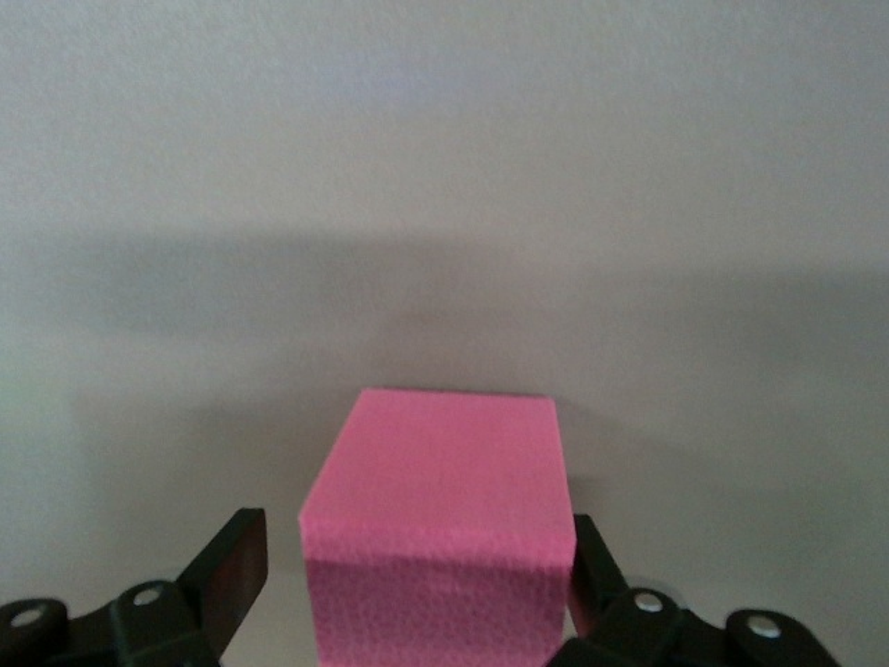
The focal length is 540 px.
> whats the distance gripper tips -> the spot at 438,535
5.4 centimetres
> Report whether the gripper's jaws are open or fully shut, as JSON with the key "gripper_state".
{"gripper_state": "open"}
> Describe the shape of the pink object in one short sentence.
It is box-shaped, with flat faces and straight edges.
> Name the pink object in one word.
Block
